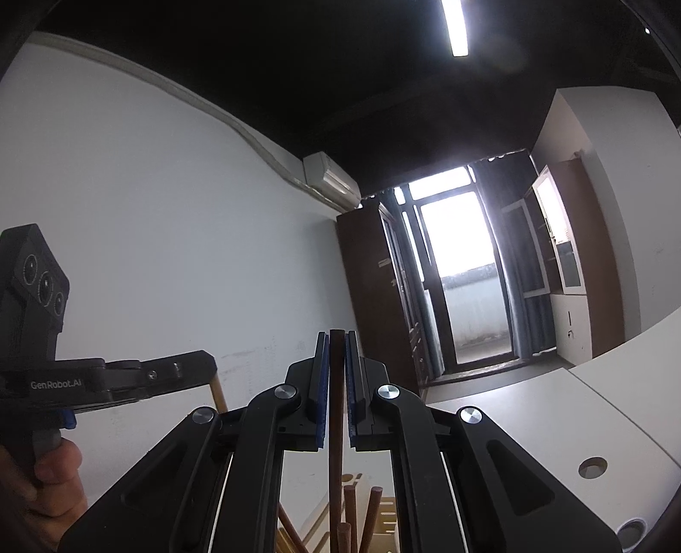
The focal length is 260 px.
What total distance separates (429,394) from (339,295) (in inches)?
53.90

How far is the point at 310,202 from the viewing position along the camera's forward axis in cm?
192.1

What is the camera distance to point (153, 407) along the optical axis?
0.564 m

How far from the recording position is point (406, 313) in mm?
2048

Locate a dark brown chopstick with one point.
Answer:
[336,426]

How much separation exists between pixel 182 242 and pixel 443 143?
95.57 inches

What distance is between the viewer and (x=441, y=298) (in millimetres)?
2730

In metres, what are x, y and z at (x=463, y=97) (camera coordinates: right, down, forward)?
(1.078, -1.582, 1.728)

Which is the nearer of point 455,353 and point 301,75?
point 301,75

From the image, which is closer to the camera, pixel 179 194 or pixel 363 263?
pixel 179 194

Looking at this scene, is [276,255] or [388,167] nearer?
[276,255]

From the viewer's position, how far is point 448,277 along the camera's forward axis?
2.758 m

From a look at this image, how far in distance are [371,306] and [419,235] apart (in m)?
1.223

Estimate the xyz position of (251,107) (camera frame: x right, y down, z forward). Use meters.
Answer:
(-0.593, -1.124, 1.420)

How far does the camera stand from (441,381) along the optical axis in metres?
2.469

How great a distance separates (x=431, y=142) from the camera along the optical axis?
7.273 feet

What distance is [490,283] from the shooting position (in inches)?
100.28

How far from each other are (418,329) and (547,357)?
1.465 meters
